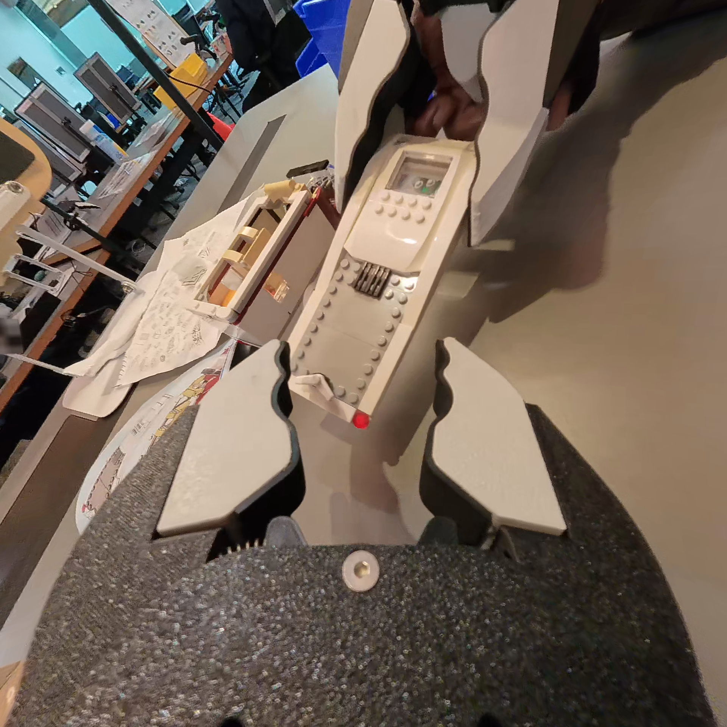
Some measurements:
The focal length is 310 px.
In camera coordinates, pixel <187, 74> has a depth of 1795 mm.
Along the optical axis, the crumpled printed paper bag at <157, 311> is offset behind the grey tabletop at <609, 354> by 239 mm.
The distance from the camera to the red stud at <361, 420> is 149 mm.
